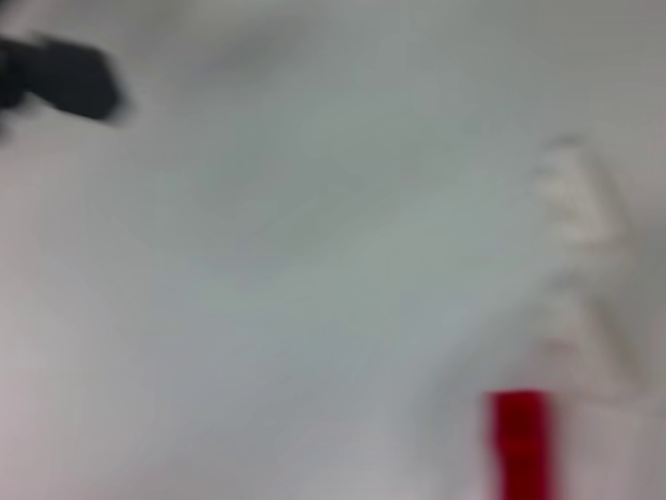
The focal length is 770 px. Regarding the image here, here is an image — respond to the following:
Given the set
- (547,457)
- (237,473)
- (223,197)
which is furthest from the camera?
(223,197)

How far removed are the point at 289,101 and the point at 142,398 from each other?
127 millimetres

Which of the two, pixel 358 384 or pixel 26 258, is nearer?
pixel 358 384

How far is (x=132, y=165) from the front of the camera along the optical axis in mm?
330

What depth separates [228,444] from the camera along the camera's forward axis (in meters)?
0.271

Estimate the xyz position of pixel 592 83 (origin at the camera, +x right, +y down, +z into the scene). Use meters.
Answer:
(0.085, -0.054, 0.255)

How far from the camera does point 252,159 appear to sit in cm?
30.4

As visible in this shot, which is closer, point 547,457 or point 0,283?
point 547,457

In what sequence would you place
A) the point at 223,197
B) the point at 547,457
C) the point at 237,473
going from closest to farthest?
the point at 547,457 → the point at 237,473 → the point at 223,197

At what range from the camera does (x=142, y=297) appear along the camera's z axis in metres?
0.306

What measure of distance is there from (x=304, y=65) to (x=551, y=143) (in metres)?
0.105

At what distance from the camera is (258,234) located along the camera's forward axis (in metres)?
0.292

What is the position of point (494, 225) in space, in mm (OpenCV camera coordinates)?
(53, -8, 255)

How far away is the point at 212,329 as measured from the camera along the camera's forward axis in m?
0.288

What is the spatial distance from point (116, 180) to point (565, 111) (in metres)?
0.185

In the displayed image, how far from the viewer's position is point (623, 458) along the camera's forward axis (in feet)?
0.723

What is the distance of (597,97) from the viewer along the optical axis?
0.829 feet

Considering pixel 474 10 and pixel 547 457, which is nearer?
pixel 547 457

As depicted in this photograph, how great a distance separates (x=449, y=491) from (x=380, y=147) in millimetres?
120

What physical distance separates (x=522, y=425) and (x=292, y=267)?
0.322 ft

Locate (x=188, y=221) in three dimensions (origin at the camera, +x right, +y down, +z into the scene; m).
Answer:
(-0.058, -0.011, 0.308)

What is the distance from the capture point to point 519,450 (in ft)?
0.752

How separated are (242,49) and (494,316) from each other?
157 mm
